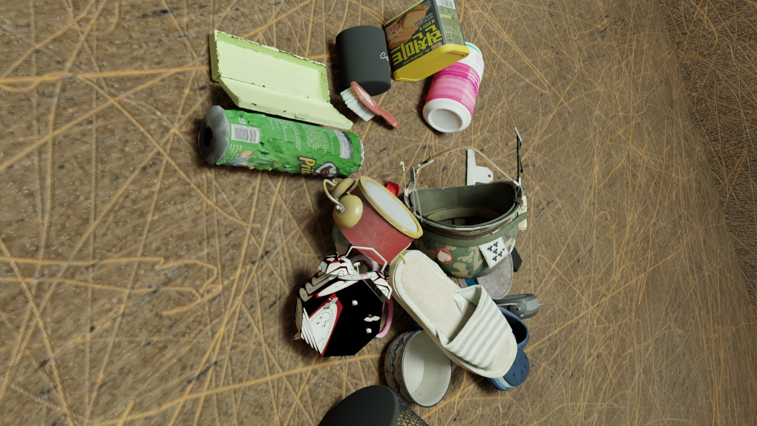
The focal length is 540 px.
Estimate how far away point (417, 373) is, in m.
0.804
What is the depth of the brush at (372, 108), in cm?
86.2
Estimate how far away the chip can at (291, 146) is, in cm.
72.1
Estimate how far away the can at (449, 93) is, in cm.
101.3
